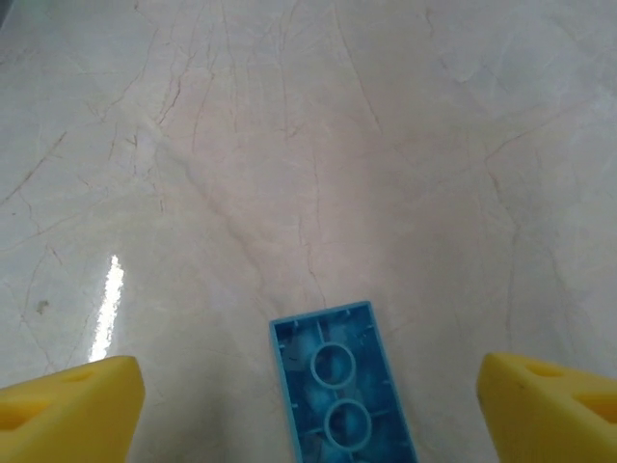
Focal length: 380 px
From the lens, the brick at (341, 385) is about 10.7 cm away.
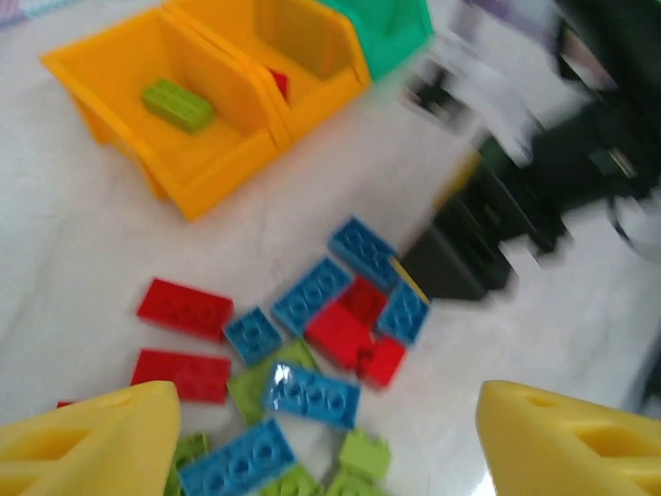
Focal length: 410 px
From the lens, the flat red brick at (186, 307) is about 30.2 cm away.
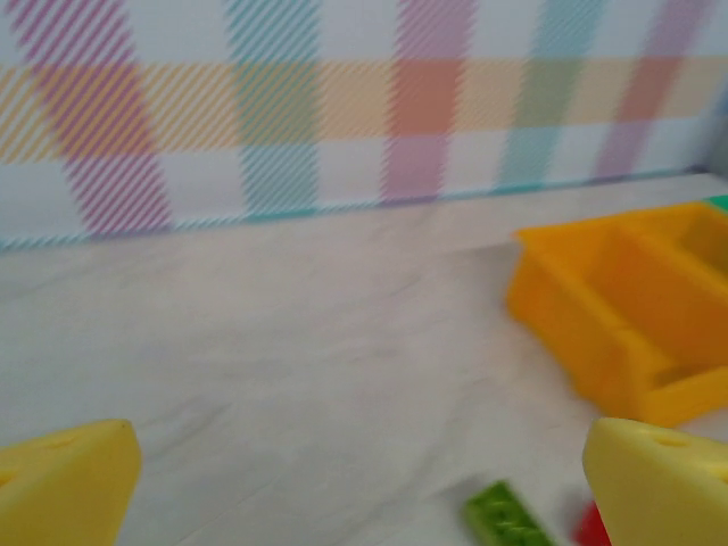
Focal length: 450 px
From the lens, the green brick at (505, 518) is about 25.9 cm away.
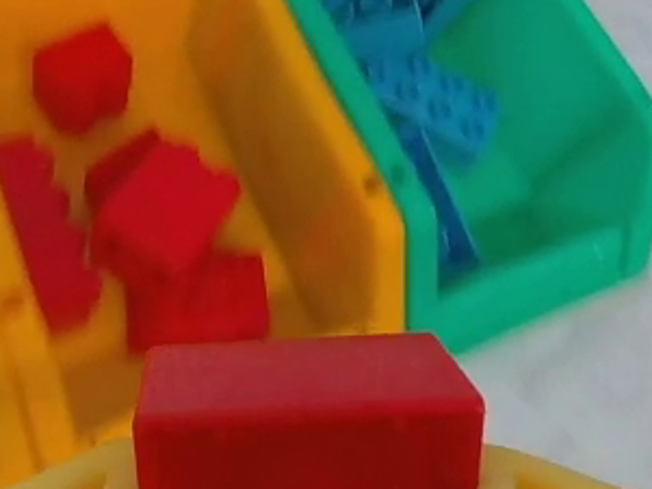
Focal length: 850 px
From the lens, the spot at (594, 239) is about 33.0 cm away.
